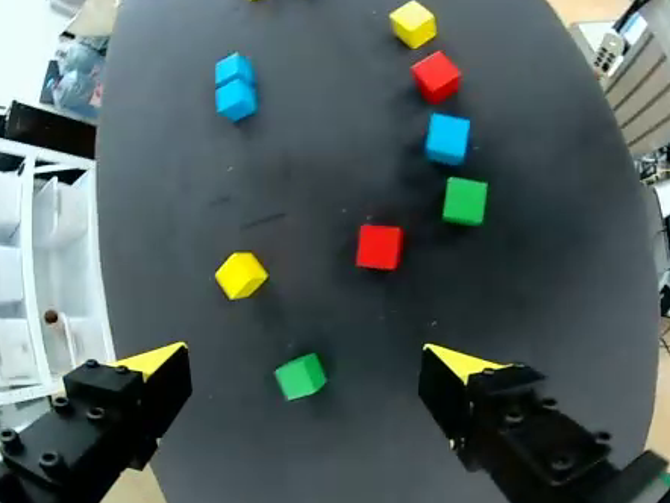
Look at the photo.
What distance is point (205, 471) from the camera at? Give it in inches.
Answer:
13.0
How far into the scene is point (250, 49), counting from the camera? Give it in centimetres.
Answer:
31.6
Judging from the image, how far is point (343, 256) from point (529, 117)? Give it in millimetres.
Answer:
212
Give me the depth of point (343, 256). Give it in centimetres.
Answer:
27.9
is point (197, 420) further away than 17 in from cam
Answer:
Nope
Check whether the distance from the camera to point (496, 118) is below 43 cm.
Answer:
Yep
